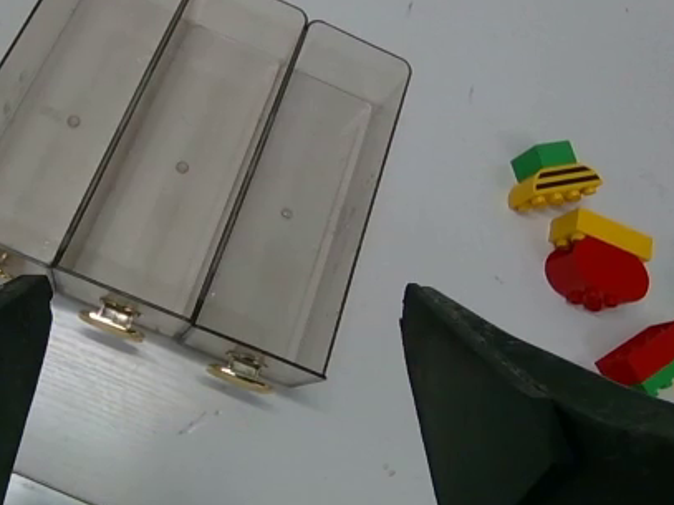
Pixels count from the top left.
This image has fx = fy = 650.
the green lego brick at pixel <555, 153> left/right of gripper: right
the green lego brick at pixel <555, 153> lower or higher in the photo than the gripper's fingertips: higher
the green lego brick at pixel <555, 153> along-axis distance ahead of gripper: 26.6 centimetres
